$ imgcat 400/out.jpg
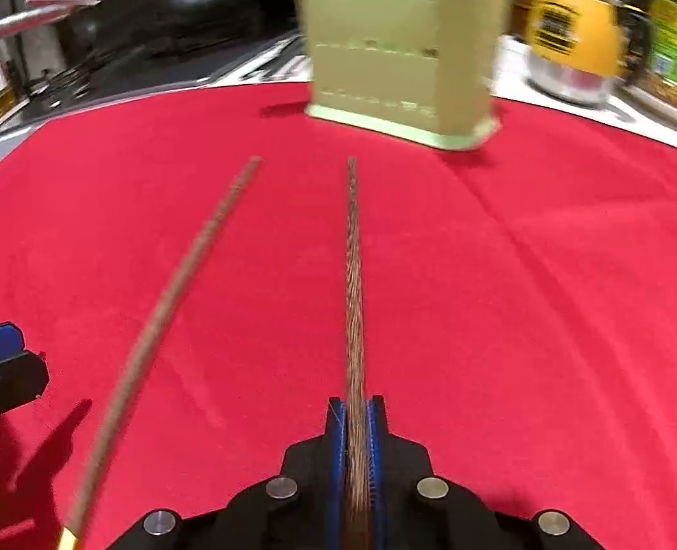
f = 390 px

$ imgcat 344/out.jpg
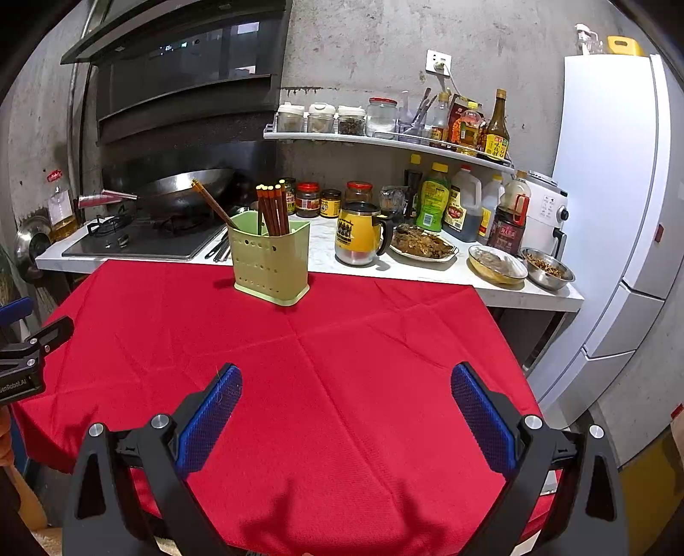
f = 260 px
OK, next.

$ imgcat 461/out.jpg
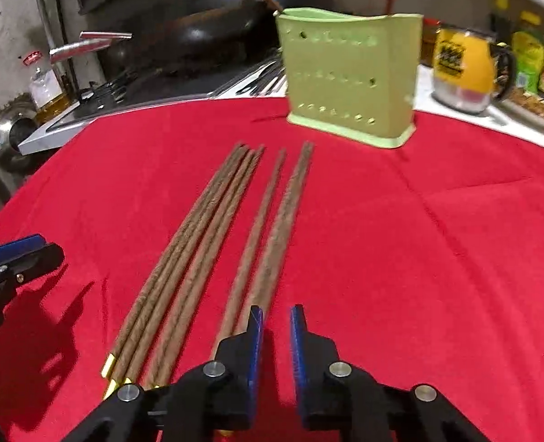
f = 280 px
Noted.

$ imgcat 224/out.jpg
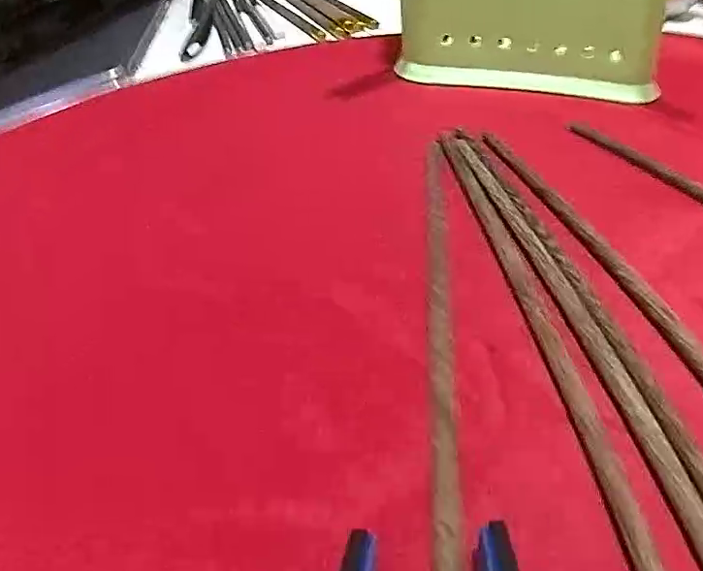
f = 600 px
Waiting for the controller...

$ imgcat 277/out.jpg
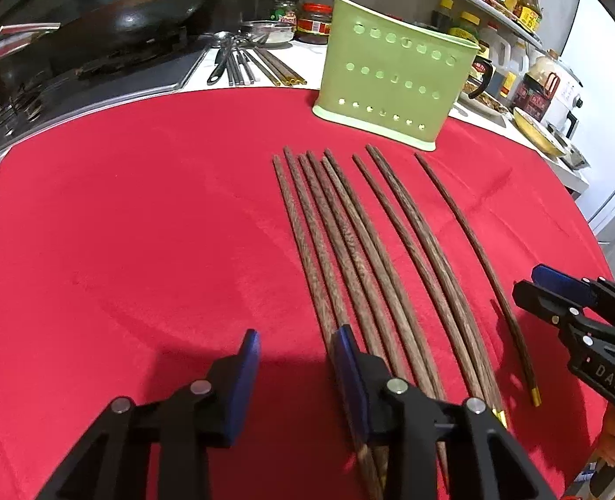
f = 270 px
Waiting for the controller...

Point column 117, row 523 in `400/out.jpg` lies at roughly 0.102 metres from the camera.
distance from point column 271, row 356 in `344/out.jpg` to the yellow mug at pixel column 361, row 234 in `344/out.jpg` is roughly 0.319 metres
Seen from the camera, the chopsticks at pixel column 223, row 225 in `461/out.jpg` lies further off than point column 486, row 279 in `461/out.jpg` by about 0.061 metres.
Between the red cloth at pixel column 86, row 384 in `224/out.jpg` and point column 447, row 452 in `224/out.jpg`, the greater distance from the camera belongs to the red cloth at pixel column 86, row 384 in `224/out.jpg`.
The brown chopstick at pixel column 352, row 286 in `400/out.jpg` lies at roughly 0.167 metres from the camera.
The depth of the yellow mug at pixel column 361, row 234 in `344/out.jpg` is 0.548 metres.
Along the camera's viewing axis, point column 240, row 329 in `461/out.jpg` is 0.140 metres out.
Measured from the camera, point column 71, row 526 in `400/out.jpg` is 0.099 metres away.
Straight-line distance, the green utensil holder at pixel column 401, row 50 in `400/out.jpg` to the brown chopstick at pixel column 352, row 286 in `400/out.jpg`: 0.162 metres.
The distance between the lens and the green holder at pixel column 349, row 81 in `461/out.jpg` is 0.235 metres.
